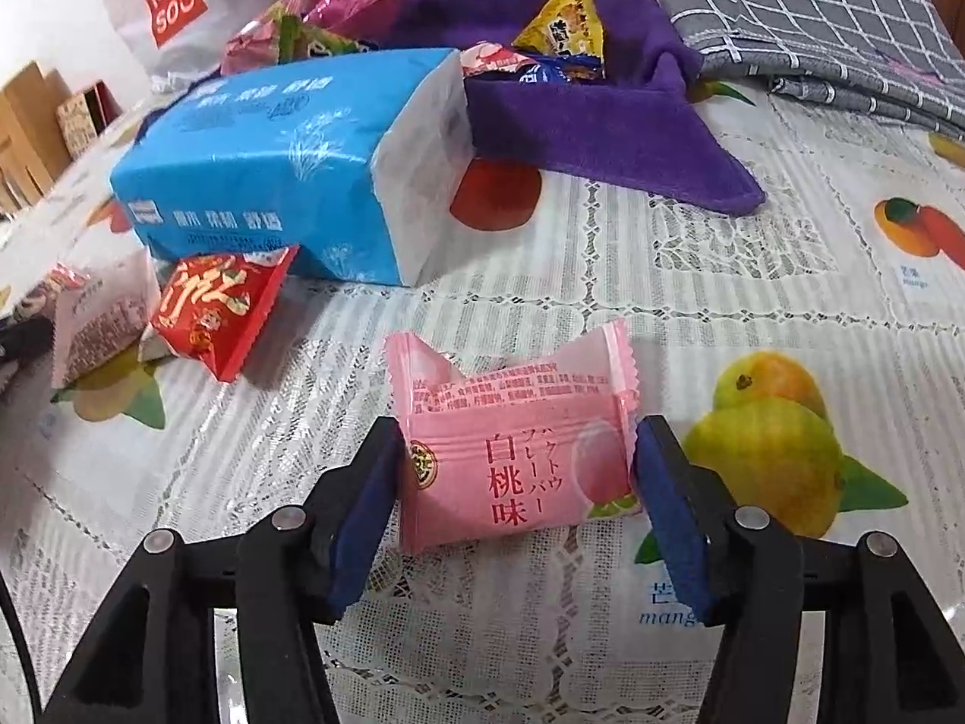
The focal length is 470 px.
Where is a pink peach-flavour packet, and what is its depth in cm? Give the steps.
Pixel: (512, 450)
Opposite edges: (406, 443), (634, 425)
Size in pixels = sqrt((634 - 406)^2 + (443 - 425)^2) = 229 px
True size: about 5.5 cm
Distance = focal length * true size / size in pixels = 470 * 5.5 / 229 = 11.3 cm
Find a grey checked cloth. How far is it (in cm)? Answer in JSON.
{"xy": [841, 25], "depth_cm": 27.7}
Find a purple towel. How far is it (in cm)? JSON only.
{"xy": [634, 131], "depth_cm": 18.3}
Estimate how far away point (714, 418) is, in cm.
12.5
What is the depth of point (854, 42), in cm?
26.5
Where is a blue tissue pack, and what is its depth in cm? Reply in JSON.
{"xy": [343, 155], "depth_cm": 12.5}
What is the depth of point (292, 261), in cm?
15.2
